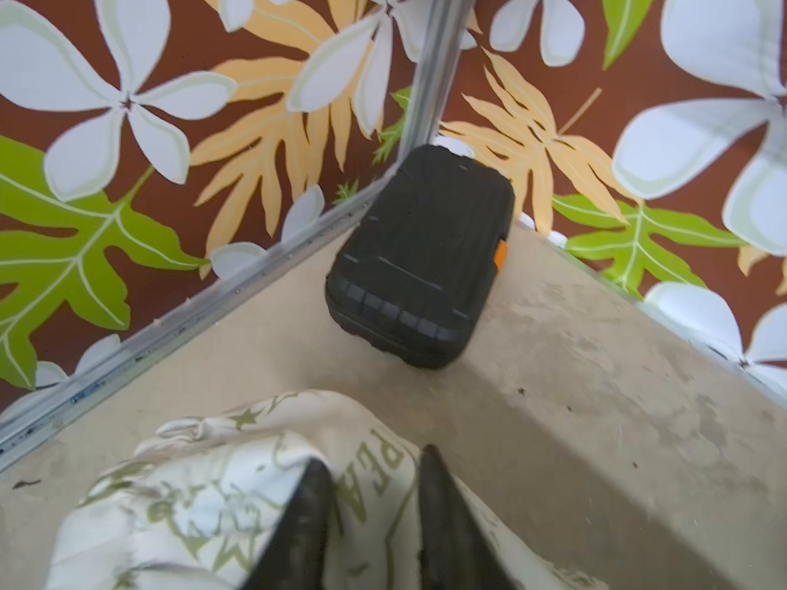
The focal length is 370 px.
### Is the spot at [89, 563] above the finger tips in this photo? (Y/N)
N

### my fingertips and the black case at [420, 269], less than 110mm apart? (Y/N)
N

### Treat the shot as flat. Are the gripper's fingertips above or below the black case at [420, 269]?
below

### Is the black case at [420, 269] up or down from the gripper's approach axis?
down

